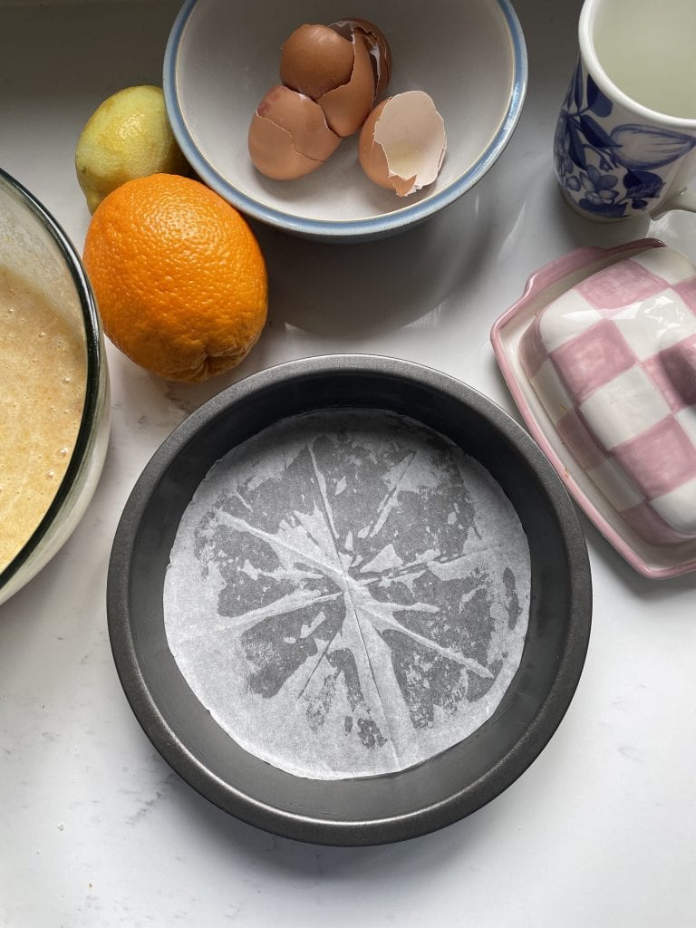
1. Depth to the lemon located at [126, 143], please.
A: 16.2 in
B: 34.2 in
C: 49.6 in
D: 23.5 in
D
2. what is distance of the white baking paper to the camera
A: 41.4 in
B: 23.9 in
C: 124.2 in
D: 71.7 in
B
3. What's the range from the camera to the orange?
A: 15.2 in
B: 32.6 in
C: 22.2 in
C
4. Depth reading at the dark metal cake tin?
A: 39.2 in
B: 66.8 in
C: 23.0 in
C
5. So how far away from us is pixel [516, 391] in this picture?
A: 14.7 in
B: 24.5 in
B
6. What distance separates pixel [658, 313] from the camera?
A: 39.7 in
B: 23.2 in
B
